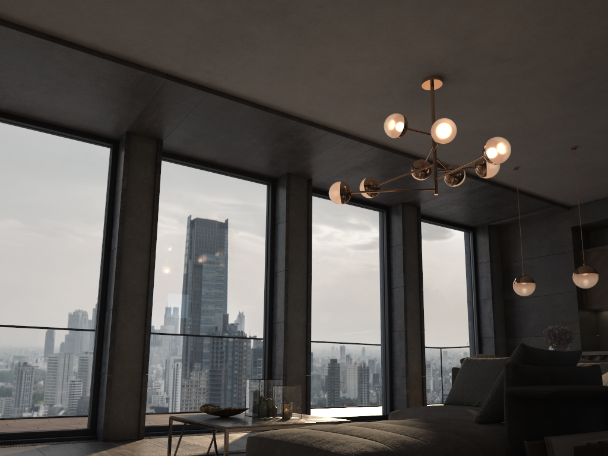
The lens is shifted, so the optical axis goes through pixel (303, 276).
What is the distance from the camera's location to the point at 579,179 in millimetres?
6577

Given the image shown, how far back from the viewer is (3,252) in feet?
15.7

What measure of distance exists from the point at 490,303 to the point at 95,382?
590 cm

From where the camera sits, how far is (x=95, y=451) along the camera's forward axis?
4.15 meters

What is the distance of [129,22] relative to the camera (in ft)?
12.2

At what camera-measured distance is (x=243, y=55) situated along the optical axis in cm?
409

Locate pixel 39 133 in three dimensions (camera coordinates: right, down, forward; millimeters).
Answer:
(-2573, -1389, 5100)

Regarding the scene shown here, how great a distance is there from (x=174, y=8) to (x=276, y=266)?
3.25m

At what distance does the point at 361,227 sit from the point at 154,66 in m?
3.80

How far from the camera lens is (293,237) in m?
6.28

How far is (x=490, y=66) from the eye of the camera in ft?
13.8

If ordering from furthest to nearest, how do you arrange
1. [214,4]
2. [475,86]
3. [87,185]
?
[87,185], [475,86], [214,4]

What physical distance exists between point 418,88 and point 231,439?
363 centimetres

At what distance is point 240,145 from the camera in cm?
560

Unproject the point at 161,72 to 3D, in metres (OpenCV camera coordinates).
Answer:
(-1.17, -1.68, 4.32)

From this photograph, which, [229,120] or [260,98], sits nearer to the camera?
[260,98]

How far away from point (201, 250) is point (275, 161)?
1.33 metres

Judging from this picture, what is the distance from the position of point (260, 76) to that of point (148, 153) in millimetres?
1670

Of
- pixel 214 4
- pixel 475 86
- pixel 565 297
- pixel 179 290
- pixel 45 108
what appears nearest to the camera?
pixel 214 4

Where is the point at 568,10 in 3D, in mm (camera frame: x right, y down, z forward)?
(1787, -1795, 3543)

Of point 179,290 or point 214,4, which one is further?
point 179,290

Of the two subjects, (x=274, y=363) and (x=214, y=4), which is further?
(x=274, y=363)

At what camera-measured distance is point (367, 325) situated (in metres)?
7.10
